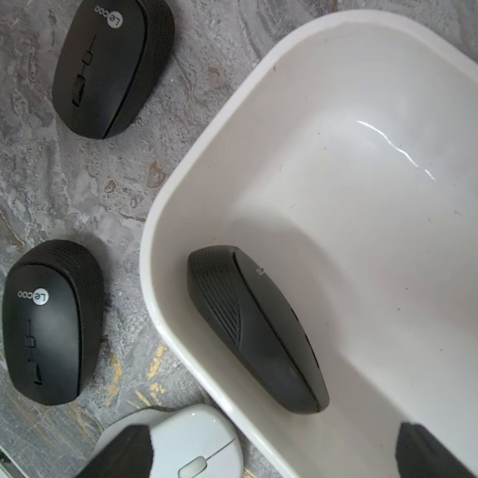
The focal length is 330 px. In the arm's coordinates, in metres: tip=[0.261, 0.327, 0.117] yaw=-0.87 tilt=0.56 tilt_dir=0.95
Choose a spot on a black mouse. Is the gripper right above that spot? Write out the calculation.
Black mouse: pixel (258, 331)
Spot straight below the gripper: (295, 388)
Offset right in the image ≈ -0.016 m
Offset up in the image ≈ 0.023 m
Image right, in the arm's axes = (cos(yaw), sin(yaw)) = (cos(-0.87), sin(-0.87)) = (0.645, -0.764)
Image up, in the arm's axes = (-sin(yaw), cos(yaw)) = (0.764, 0.645)
Move = offset right × image right + offset up × image up = -0.016 × (0.645, -0.764) + 0.023 × (0.764, 0.645) = (0.007, 0.027) m
Goal = tip + move = (0.261, 0.327) + (0.007, 0.027) = (0.268, 0.354) m
Distance to move = √(0.007² + 0.027²) = 0.028 m
Lined up (within 0.02 m)? 0.028 ≥ 0.02, so no
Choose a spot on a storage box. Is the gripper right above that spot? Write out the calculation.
Storage box: pixel (150, 271)
Spot straight below the gripper: (295, 388)
Offset right in the image ≈ -0.064 m
Offset up in the image ≈ 0.048 m
Image right, in the arm's axes = (cos(yaw), sin(yaw)) = (cos(-0.87), sin(-0.87)) = (0.645, -0.764)
Image up, in the arm's axes = (-sin(yaw), cos(yaw)) = (0.764, 0.645)
Move = offset right × image right + offset up × image up = -0.064 × (0.645, -0.764) + 0.048 × (0.764, 0.645) = (-0.005, 0.080) m
Goal = tip + move = (0.261, 0.327) + (-0.005, 0.080) = (0.256, 0.407) m
Distance to move = √((-0.005)² + 0.080²) = 0.080 m
Lined up (within 0.02 m)? 0.080 ≥ 0.02, so no
